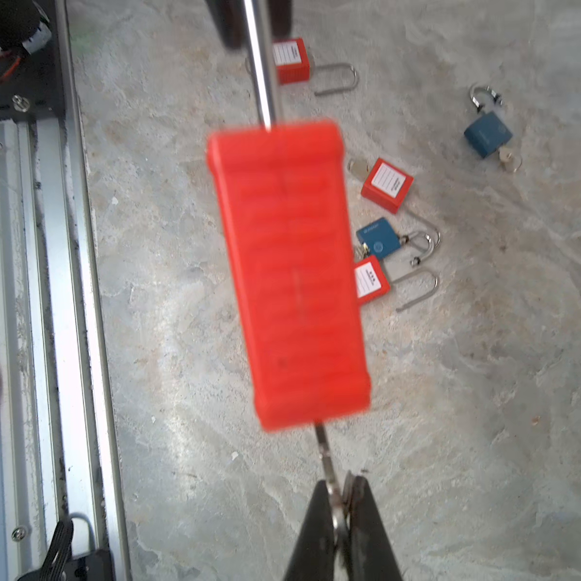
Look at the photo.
1. From the viewpoint of someone facing the lens, which side is the blue padlock at pixel 486,134 on when compared to the red padlock at pixel 386,186, right or left?
left
2. Picture this frame reflected across its horizontal center line. On which side of the blue padlock at pixel 486,134, left or right, does the red padlock at pixel 386,186 land?
left
3. If fog creeps into the image from the top edge, which of the white label at pixel 286,55 or the red padlock at pixel 386,186 is swallowed first?
the white label
